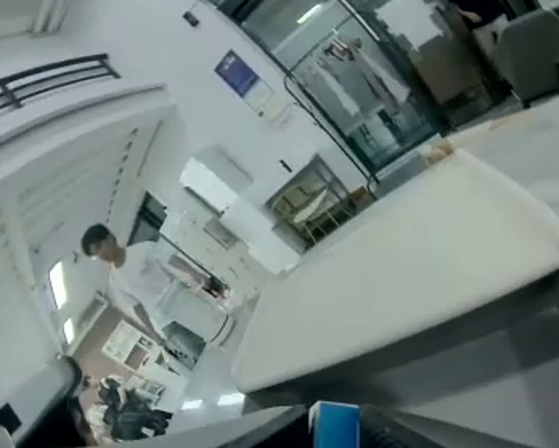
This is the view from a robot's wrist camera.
**Question:** depth of point x=265, y=199
**Answer:** 287 centimetres

**Question:** the camera and point x=146, y=236 less than 200 centimetres apart?
**Answer:** No

**Question:** How long would a straight line from point x=146, y=236 to point x=349, y=146 be?
**Answer:** 409 centimetres

**Question:** Estimate depth: point x=349, y=146.
**Answer:** 271 centimetres

**Question:** Depth of point x=257, y=114 from the viewer?
**Answer:** 266 centimetres

